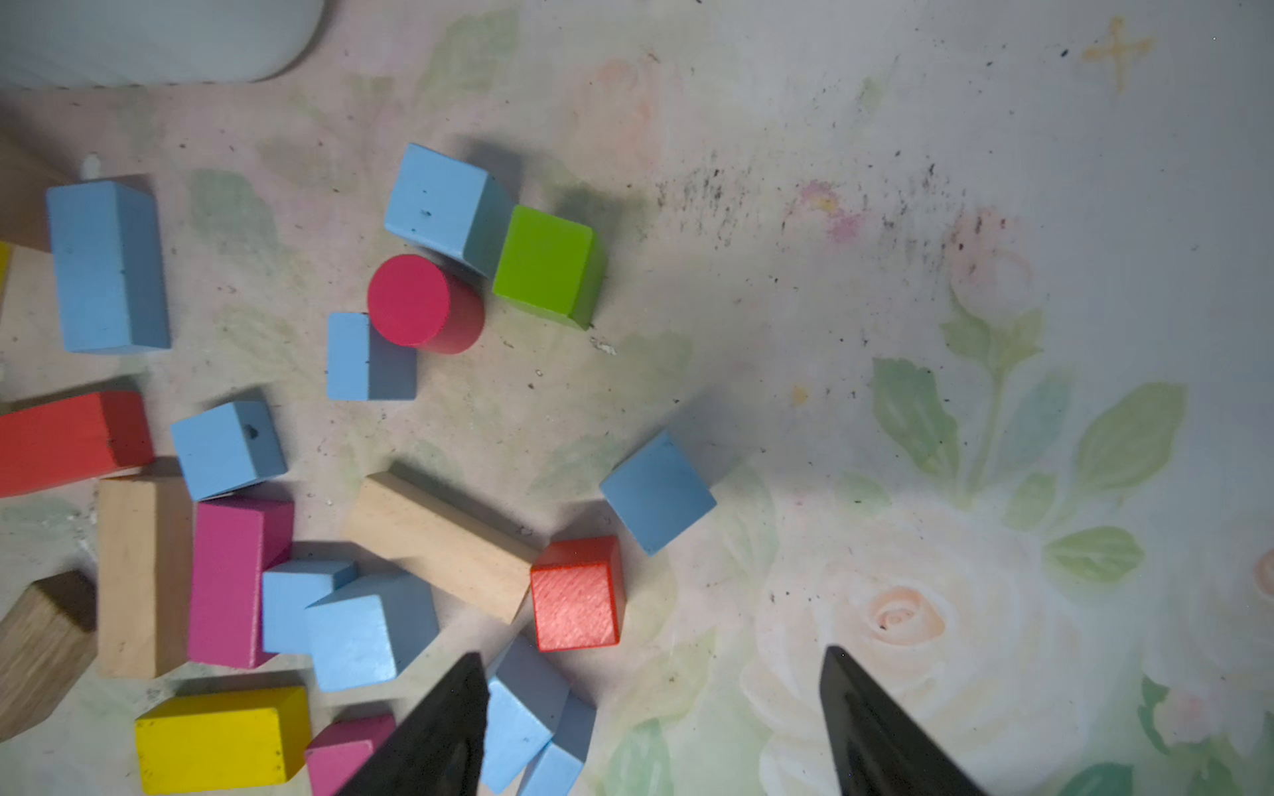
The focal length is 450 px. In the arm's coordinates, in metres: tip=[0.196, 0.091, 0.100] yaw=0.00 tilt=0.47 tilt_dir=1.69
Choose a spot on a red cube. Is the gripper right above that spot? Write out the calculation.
Red cube: pixel (577, 573)
Going straight down, the gripper lands at: (659, 543)
Error right in the image ≈ -0.028 m
Error up in the image ≈ -0.002 m
Image right, in the arm's axes = (cos(yaw), sin(yaw)) = (cos(0.00), sin(0.00)) = (1.000, 0.000)
Image up, in the arm's axes = (-sin(yaw), cos(yaw)) = (0.000, 1.000)
Move = error right * image right + error up * image up = -0.028 * (1.000, 0.000) + (-0.002) * (0.000, 1.000) = (-0.028, -0.002) m
Goal = tip + move = (0.196, 0.091) + (-0.028, -0.002) = (0.168, 0.089) m
Distance to move = sqrt((-0.028)^2 + (-0.002)^2) = 0.028 m
Lined up (within 0.02 m)? 0.028 >= 0.02, so no
